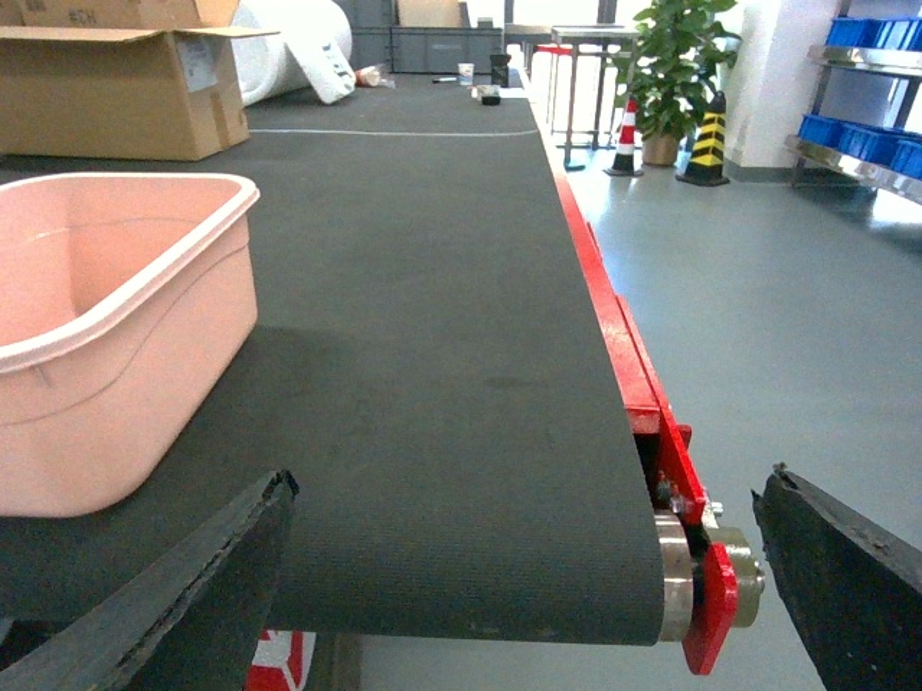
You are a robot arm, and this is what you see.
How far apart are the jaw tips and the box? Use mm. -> 323 millimetres.
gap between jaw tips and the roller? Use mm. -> 327 millimetres.
